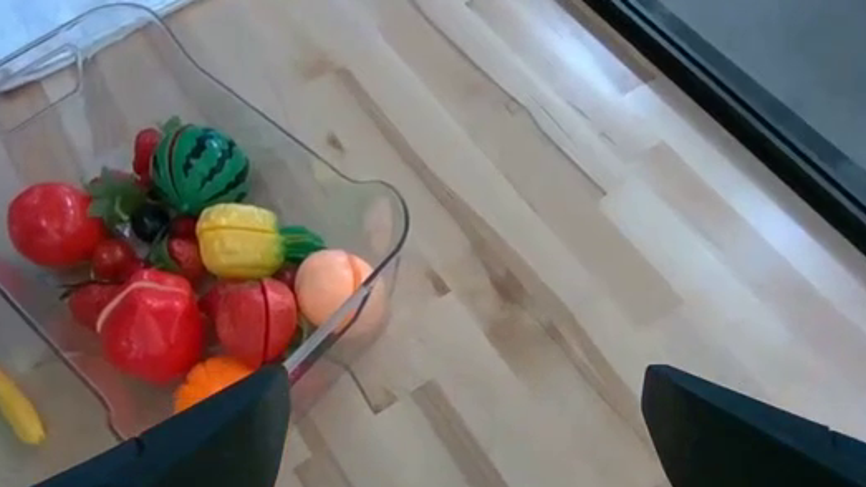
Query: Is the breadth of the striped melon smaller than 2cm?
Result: no
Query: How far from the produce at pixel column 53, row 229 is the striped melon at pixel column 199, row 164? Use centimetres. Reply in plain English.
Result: The 3D distance between the striped melon at pixel column 199, row 164 and the produce at pixel column 53, row 229 comes to 9.6cm.
